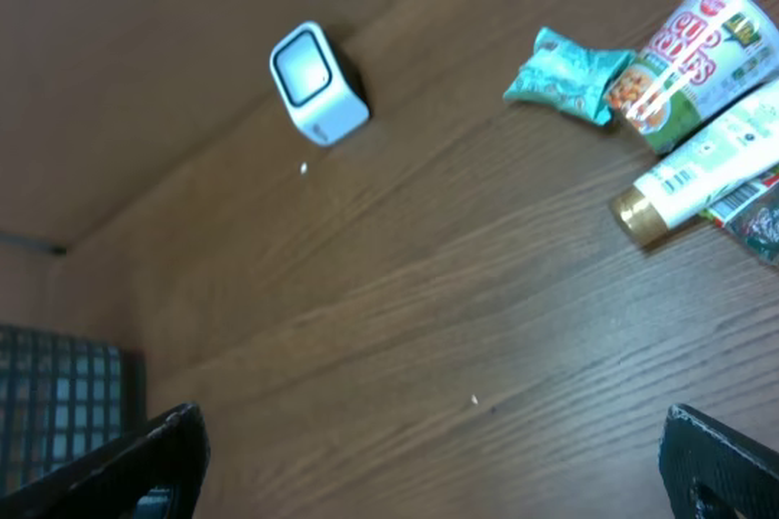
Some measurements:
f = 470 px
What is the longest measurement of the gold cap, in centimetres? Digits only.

5

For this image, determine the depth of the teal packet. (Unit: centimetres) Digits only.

44

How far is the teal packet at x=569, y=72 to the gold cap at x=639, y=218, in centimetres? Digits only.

16

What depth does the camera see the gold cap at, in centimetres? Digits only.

38

